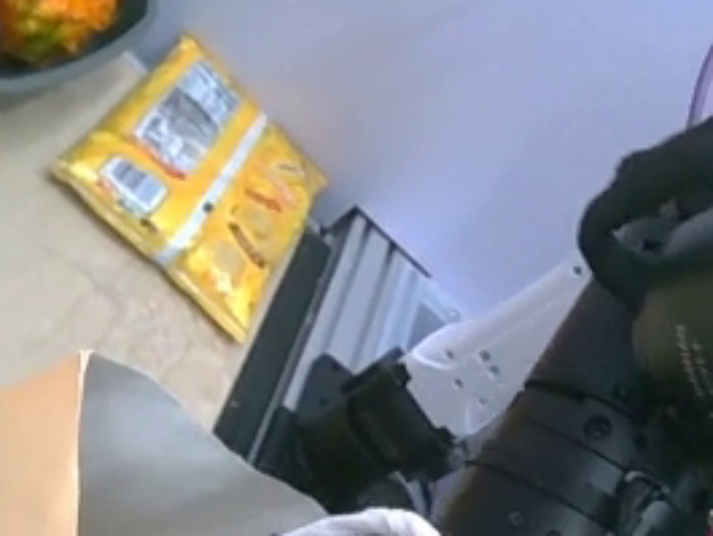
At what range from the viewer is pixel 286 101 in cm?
95.1

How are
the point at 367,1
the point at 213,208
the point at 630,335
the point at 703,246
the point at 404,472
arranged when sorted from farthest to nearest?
the point at 367,1
the point at 213,208
the point at 404,472
the point at 630,335
the point at 703,246

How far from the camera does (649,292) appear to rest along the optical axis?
20.9cm

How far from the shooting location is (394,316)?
0.948 metres

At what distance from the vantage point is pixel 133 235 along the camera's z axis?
0.763 metres

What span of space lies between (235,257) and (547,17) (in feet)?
1.020

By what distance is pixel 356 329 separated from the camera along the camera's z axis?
2.946 ft

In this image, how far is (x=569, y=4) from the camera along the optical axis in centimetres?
84.2

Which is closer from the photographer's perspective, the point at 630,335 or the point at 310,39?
the point at 630,335

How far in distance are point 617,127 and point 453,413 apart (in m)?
0.357

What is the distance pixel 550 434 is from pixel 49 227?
56.7 cm

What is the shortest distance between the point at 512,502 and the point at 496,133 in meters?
0.729

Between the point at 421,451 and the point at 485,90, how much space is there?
355 mm

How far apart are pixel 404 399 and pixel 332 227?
0.342 meters

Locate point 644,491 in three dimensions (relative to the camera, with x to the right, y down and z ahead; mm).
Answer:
(61, 47, 213)

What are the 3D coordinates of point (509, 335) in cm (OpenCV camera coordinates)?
(8.8, 3.8, 59.9)

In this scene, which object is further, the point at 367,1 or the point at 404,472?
the point at 367,1

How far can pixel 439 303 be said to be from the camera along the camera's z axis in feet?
3.322

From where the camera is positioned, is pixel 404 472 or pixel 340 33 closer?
pixel 404 472

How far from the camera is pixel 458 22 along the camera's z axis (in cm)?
87.4

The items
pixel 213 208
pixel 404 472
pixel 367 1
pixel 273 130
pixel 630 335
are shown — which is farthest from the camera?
pixel 273 130

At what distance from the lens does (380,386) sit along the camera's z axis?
681 millimetres

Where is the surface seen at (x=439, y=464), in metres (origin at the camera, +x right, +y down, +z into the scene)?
(0.054, 0.127, 0.673)
